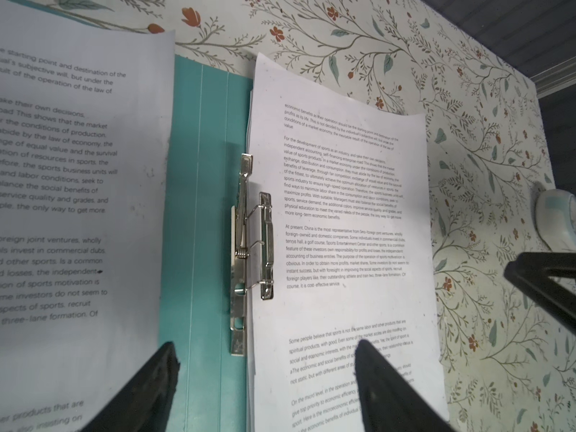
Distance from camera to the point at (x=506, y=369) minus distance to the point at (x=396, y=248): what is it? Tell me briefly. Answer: 3.1 inches more distance.
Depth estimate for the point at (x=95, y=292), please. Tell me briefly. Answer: Its depth is about 5.1 inches.
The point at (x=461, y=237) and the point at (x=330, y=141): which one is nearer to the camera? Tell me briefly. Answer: The point at (x=330, y=141), it seems.
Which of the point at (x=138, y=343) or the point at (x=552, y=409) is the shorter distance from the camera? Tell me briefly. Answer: The point at (x=138, y=343) is in front.
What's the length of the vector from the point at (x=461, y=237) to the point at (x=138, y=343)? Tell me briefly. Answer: Just about 14.8 inches.
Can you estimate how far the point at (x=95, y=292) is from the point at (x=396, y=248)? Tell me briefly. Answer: That's roughly 10.3 inches.
